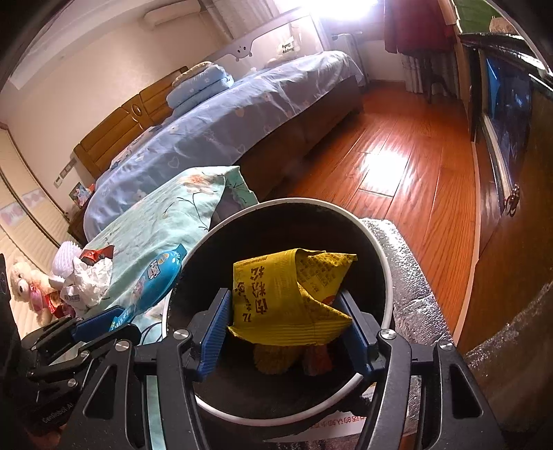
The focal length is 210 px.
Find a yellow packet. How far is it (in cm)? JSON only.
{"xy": [281, 291], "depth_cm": 9.1}
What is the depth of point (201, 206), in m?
0.306
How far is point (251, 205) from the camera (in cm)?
50.3
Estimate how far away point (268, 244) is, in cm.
24.5
